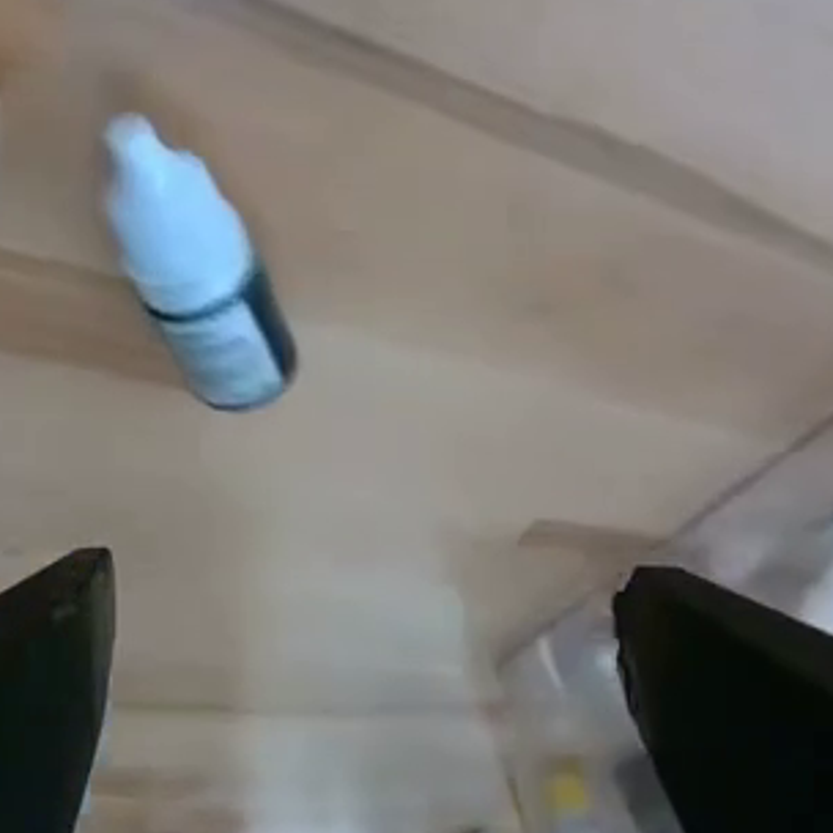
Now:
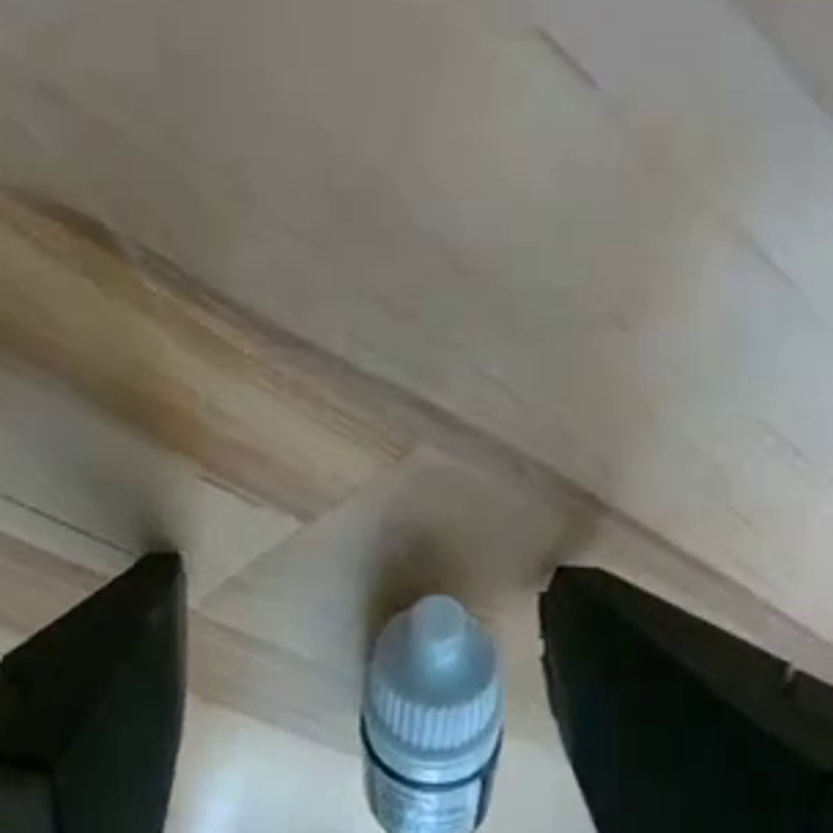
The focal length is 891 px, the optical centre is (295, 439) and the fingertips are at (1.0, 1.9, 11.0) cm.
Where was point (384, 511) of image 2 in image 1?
[57, 57]
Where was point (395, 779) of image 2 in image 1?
[171, 321]
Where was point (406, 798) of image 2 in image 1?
[191, 340]
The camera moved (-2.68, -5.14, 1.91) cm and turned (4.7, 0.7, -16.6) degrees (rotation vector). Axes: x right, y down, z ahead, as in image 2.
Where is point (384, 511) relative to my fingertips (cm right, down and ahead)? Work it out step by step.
In image 1: (57, 57)
Lens distortion: small
Without the rotation = (57, 57) rotated by (-4.7, -0.7, 16.6) degrees = (159, 88)
Parallax in y = 88 − 511 = -423 px
Pixels from centre = 88 − 439 = -351 px
Depth = (focal length × move down − pixels from centre × move ahead) / parallax = (891 × (-5.14) − (-351) × 1.91) / (-423) = (-4579.74 − (-670.41)) / (-423) = -3909.33 / (-423) = 9.2 cm
Right of the camera = (x − centre x) × depth / focal length = (384 − 295) × 9.2 / 891 = 0.9 cm
Down from the camera = (y − centre y) × depth / focal length = (511 − 439) × 9.2 / 891 = 0.7 cm
From the fingertips = (right, down, depth) − fingertips = (0.9, 0.7, 9.2) − (1.0, 1.9, 11.0) = (-0.1, -1.2, -1.8) cm
Between the fingers? maybe
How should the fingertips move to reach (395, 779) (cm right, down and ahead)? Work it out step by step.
In image 1: (171, 321)
Lens distortion: small
Without the rotation = (171, 321) rotated by (-4.7, -0.7, 16.6) degrees = (189, 362)
Parallax in y = 362 − 779 = -417 px
Pixels from centre = 362 − 439 = -77 px
Depth = (focal length × move down − pixels from centre × move ahead) / parallax = (891 × (-5.14) − (-77) × 1.91) / (-417) = (-4579.74 − (-147.07)) / (-417) = -4432.67 / (-417) = 10.6 cm
Right of the camera = (x − centre x) × depth / focal length = (395 − 295) × 10.6 / 891 = 1.2 cm
Down from the camera = (y − centre y) × depth / focal length = (779 − 439) × 10.6 / 891 = 4.0 cm
From the fingertips = (right, down, depth) − fingertips = (1.2, 4.0, 10.6) − (1.0, 1.9, 11.0) = (0.2, 2.1, -0.4) cm
Between the fingers? no
